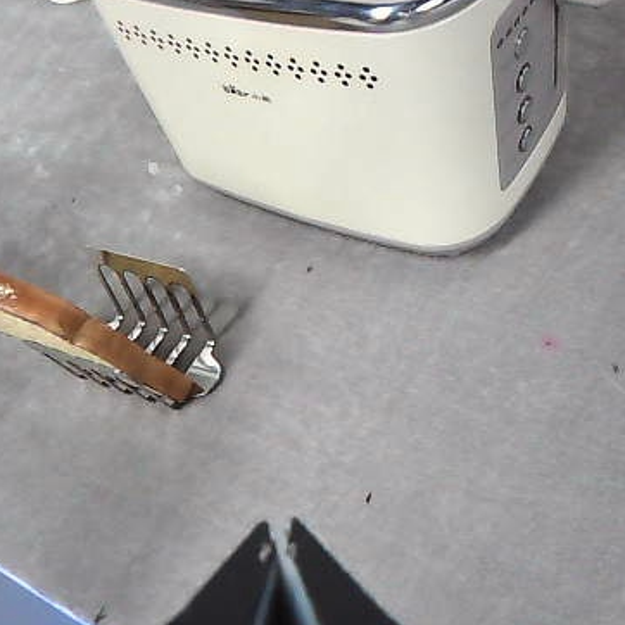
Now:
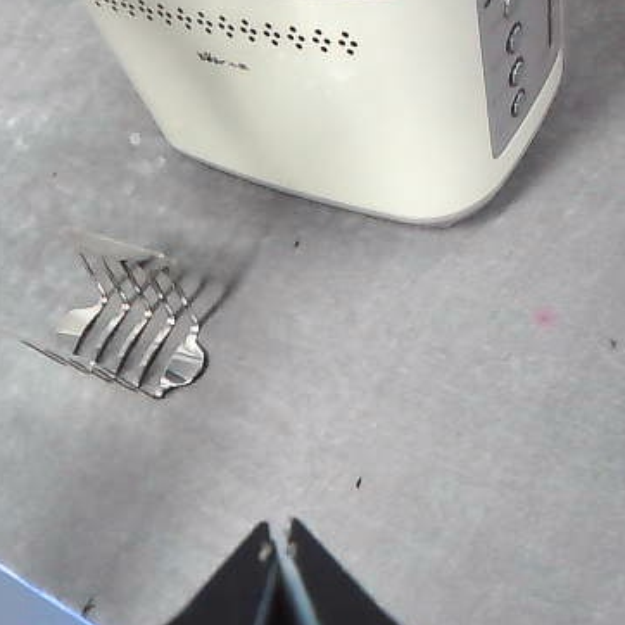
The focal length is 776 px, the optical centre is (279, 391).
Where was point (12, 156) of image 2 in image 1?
[33, 182]
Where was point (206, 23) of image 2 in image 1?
[232, 57]
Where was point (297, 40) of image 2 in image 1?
[320, 74]
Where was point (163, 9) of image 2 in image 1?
[191, 43]
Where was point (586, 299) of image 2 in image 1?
[589, 326]
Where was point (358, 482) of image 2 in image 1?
[368, 497]
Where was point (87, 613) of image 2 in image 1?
[98, 623]
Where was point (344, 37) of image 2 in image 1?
[365, 71]
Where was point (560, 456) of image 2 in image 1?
[565, 475]
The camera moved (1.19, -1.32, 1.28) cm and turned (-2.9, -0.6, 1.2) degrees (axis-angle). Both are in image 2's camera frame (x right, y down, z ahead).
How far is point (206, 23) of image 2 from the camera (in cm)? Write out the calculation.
Match in image 1: (232, 57)
Lens distortion: small
With the camera's turn undone = (232, 57) rotated by (2.9, 0.6, -1.2) degrees = (232, 11)
Parallax in x = 232 - 206 = 26 px
Pixels from centre = 232 - 279 = -47 px
Depth = (focal length * move right - pixels from centre * move ahead) / parallax = (776 * 1.19 - (-47) * 1.28) / 26 = (923.44 - (-60.16)) / 26 = 983.6 / 26 = 37.8 cm
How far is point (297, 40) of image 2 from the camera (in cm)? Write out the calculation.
Match in image 1: (320, 74)
Lens distortion: small
With the camera's turn undone = (320, 74) rotated by (2.9, 0.6, -1.2) degrees = (322, 26)
Parallax in x = 322 - 297 = 25 px
Pixels from centre = 322 - 279 = 43 px
Depth = (focal length * move right - pixels from centre * move ahead) / parallax = (776 * 1.19 - 43 * 1.28) / 25 = (923.44 - 55.04) / 25 = 868.4 / 25 = 34.7 cm
